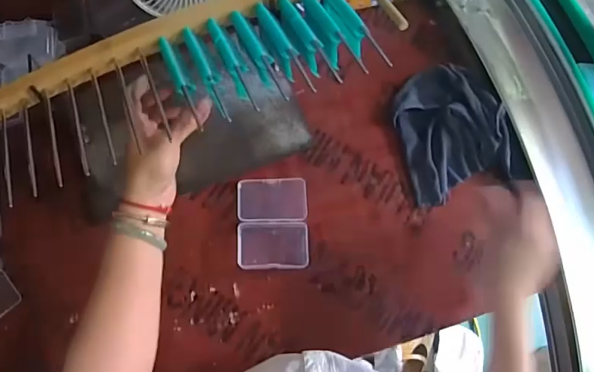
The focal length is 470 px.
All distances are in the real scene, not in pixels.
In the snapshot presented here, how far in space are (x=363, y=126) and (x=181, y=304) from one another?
12.59 inches

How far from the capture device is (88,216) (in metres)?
0.546

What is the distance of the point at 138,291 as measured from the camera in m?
0.408

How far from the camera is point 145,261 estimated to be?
419 mm

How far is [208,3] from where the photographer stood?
0.471 metres

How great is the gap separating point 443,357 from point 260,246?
0.953 metres

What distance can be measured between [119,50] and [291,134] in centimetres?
23.7

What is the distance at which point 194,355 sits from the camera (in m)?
0.509

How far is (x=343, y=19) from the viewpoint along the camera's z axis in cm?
47.8

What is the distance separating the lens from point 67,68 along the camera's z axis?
1.440 feet

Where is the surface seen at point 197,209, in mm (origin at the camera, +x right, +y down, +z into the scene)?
(-120, 28, 554)

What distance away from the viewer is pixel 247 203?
0.550 meters

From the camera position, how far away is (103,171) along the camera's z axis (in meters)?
0.552

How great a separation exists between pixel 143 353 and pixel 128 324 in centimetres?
3.7

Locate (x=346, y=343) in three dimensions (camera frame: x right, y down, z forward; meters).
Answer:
(0.065, 0.179, 0.523)

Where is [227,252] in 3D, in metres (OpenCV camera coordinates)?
(-0.082, 0.079, 0.539)
